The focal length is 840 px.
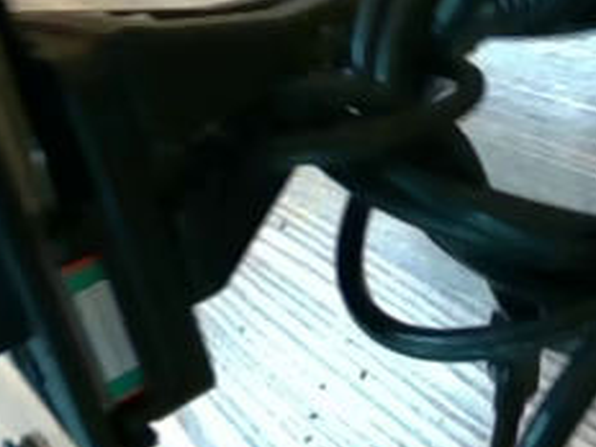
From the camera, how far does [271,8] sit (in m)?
0.175

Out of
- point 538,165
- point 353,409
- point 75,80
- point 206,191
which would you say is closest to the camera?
point 75,80

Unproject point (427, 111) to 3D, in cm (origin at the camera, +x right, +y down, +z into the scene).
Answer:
(2.2, -2.0, 15.1)

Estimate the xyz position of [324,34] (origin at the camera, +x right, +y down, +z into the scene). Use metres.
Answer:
(0.005, -0.038, 0.167)

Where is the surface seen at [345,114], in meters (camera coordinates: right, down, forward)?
(0.008, -0.020, 0.154)

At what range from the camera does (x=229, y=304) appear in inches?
14.82

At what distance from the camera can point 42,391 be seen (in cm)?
15.8

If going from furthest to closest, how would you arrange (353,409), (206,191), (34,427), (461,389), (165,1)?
(34,427) > (165,1) > (353,409) > (461,389) > (206,191)

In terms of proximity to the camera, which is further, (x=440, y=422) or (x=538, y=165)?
(x=440, y=422)

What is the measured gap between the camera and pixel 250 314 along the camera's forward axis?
1.203ft

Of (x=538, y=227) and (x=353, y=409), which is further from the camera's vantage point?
(x=353, y=409)

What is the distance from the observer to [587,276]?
0.148 m

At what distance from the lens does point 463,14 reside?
0.517 ft

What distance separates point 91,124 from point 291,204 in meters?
0.219

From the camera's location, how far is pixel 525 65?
26.8 cm

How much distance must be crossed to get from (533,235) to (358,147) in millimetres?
32

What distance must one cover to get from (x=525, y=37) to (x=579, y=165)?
4.10 inches

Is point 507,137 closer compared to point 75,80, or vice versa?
point 75,80

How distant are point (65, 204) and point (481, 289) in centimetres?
18.2

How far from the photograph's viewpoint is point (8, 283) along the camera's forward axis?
0.132 meters

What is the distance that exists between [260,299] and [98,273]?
22.5cm

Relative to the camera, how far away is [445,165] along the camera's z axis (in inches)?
6.01

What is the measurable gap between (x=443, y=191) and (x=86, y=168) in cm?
6.1
